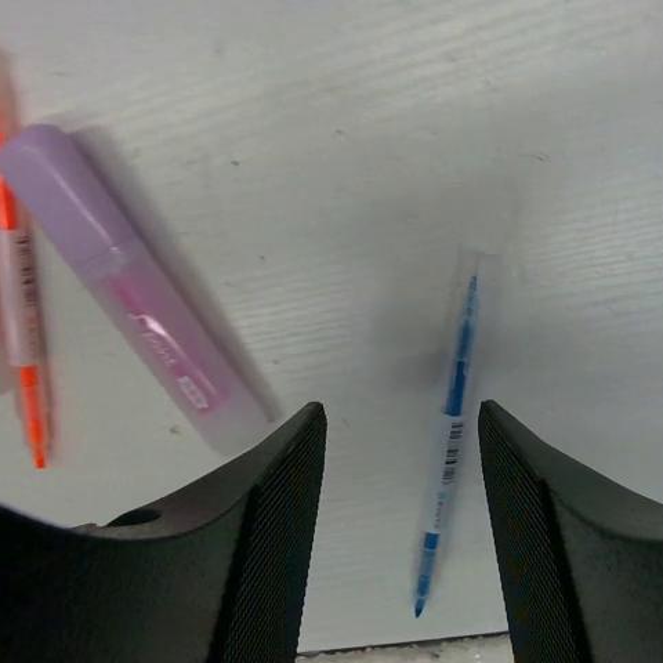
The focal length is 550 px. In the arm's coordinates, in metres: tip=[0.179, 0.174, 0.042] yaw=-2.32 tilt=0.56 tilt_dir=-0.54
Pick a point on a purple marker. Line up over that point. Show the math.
Purple marker: pixel (42, 165)
Going straight down, the gripper lands at: (417, 359)
Offset right in the image ≈ -0.107 m
Offset up in the image ≈ 0.063 m
Image right, in the arm's axes = (cos(yaw), sin(yaw)) = (cos(-2.32), sin(-2.32)) = (-0.681, -0.732)
Image up, in the arm's axes = (-sin(yaw), cos(yaw)) = (0.732, -0.681)
Move = offset right · image right + offset up · image up = -0.107 · (-0.681, -0.732) + 0.063 · (0.732, -0.681) = (0.119, 0.035) m
Goal = tip + move = (0.179, 0.174) + (0.119, 0.035) = (0.298, 0.209) m
Length of the move = √(0.119² + 0.035²) = 0.124 m
Lined up to begin with (within 0.02 m)? 0.124 ≥ 0.02, so no
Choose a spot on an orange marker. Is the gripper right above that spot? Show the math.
Orange marker: pixel (14, 256)
Going straight down, the gripper lands at: (417, 359)
Offset right in the image ≈ -0.133 m
Offset up in the image ≈ 0.034 m
Image right, in the arm's axes = (cos(yaw), sin(yaw)) = (cos(-2.32), sin(-2.32)) = (-0.681, -0.732)
Image up, in the arm's axes = (-sin(yaw), cos(yaw)) = (0.732, -0.681)
Move = offset right · image right + offset up · image up = -0.133 · (-0.681, -0.732) + 0.034 · (0.732, -0.681) = (0.115, 0.074) m
Goal = tip + move = (0.179, 0.174) + (0.115, 0.074) = (0.294, 0.248) m
Length of the move = √(0.115² + 0.074²) = 0.137 m
Lined up (within 0.02 m)? 0.137 ≥ 0.02, so no
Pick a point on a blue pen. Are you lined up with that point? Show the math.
Blue pen: pixel (453, 413)
Going straight down, the gripper lands at: (417, 359)
Offset right in the image ≈ 0.013 m
Offset up in the image ≈ -0.020 m
Image right, in the arm's axes = (cos(yaw), sin(yaw)) = (cos(-2.32), sin(-2.32)) = (-0.681, -0.732)
Image up, in the arm's axes = (-sin(yaw), cos(yaw)) = (0.732, -0.681)
Move = offset right · image right + offset up · image up = 0.013 · (-0.681, -0.732) + (-0.020) · (0.732, -0.681) = (-0.023, 0.004) m
Goal = tip + move = (0.179, 0.174) + (-0.023, 0.004) = (0.156, 0.178) m
Length of the move = √((-0.023)² + 0.004²) = 0.023 m
Lined up (within 0.02 m)? 0.023 ≥ 0.02, so no
